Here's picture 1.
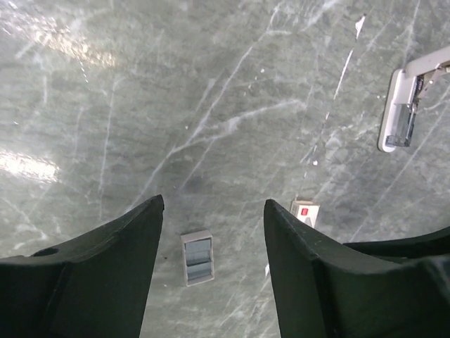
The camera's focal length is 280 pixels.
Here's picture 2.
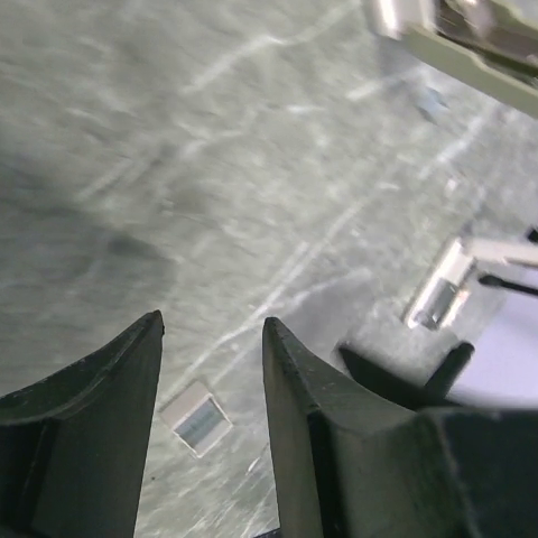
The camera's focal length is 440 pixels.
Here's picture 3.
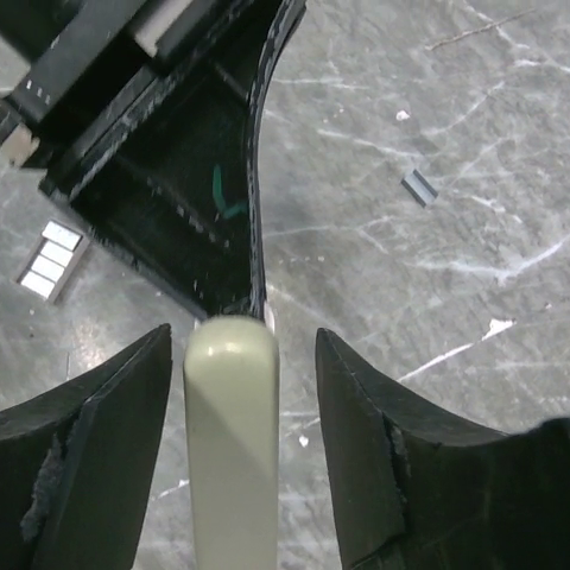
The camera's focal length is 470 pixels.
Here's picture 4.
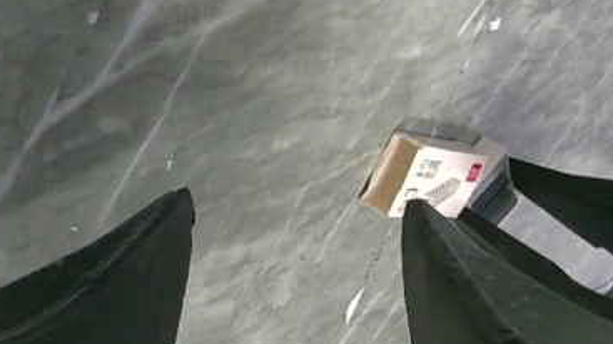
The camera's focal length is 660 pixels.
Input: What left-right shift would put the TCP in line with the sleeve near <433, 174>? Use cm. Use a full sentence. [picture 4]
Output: Seen from the wrist camera, the sleeve near <433, 174> is offset from the fingertips by 4.8 cm to the right.
